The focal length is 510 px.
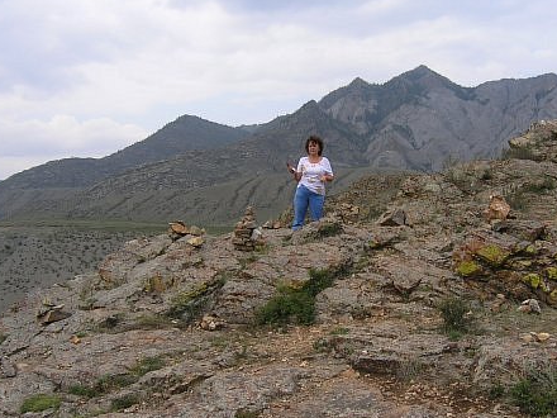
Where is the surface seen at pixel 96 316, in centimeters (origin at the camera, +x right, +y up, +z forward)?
(-313, -186, 904)

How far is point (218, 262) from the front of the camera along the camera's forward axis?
984 cm

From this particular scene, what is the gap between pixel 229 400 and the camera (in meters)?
5.88

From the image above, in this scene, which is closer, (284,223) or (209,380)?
(209,380)

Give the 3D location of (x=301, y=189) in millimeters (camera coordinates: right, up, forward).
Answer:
(522, 421, 11107)

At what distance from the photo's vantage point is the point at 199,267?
9748 millimetres

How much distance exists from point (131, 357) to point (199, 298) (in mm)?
1827

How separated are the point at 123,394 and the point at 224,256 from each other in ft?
13.0

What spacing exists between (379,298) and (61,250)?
62.1 meters

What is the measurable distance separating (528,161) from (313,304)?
10118mm

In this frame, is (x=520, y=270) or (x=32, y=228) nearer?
(x=520, y=270)

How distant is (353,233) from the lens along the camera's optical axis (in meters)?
10.7

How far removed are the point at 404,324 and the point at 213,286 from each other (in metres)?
3.48

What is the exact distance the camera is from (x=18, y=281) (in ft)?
185

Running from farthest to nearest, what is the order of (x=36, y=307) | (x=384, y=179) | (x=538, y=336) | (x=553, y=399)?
(x=384, y=179), (x=36, y=307), (x=538, y=336), (x=553, y=399)

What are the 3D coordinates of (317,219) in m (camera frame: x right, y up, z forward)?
(0.86, -0.24, 11.18)

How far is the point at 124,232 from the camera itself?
70.1 metres

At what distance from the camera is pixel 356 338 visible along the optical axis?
7.00m

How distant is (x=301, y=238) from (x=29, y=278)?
54.8 m

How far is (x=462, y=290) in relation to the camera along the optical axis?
821 centimetres

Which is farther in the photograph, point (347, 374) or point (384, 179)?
point (384, 179)

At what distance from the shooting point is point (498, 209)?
1047 centimetres

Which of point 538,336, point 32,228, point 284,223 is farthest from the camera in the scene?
point 32,228
